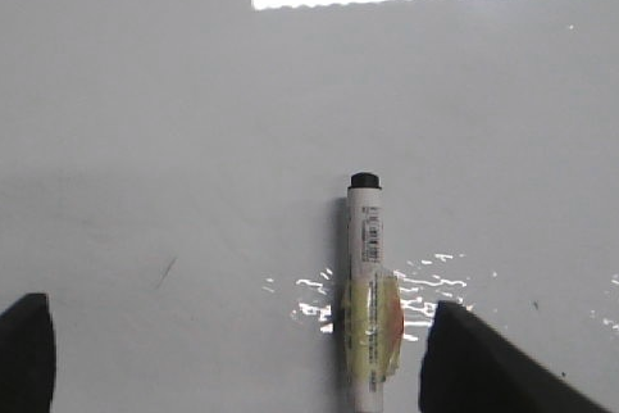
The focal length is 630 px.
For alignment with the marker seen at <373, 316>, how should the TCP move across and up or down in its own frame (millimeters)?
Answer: right by 61 and down by 92
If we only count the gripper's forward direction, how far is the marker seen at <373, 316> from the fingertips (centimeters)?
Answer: 14.3
